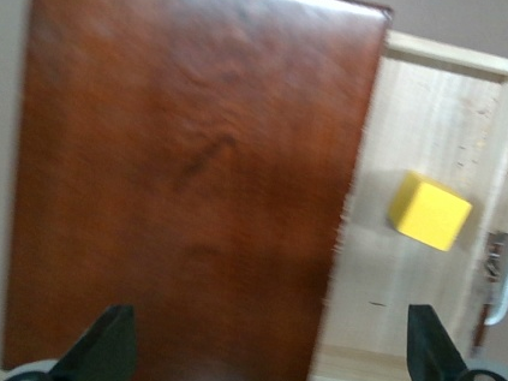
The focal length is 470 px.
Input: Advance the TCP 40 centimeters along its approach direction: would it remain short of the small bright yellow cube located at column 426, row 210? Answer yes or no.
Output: No
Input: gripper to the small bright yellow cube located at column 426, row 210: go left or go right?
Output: Right
